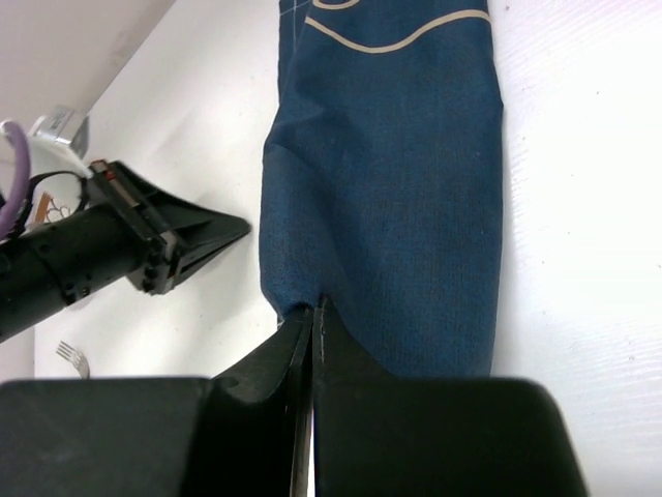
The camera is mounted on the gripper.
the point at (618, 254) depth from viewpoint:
20.3 cm
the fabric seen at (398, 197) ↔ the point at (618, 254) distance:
12.0 cm
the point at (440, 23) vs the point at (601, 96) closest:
the point at (601, 96)
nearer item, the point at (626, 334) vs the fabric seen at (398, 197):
the point at (626, 334)
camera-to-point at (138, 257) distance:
30.5 cm
